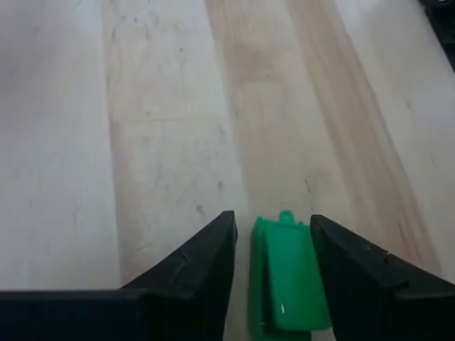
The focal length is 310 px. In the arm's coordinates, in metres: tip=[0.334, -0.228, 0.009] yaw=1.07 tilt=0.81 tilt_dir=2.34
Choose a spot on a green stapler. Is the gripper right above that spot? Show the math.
Green stapler: pixel (287, 278)
Spot straight below the gripper: (272, 227)
Error right in the image ≈ -0.002 m
Error up in the image ≈ -0.018 m
Image right, in the arm's axes = (cos(yaw), sin(yaw)) = (cos(1.07), sin(1.07)) = (0.480, 0.877)
Image up, in the arm's axes = (-sin(yaw), cos(yaw)) = (-0.877, 0.480)
Move = error right × image right + error up × image up = -0.002 × (0.480, 0.877) + (-0.018) × (-0.877, 0.480) = (0.015, -0.010) m
Target = tip + move = (0.334, -0.228) + (0.015, -0.010) = (0.349, -0.238) m
Distance to move = √(0.015² + (-0.010)²) = 0.018 m
Lined up (within 0.02 m)? 0.018 < 0.02, so yes
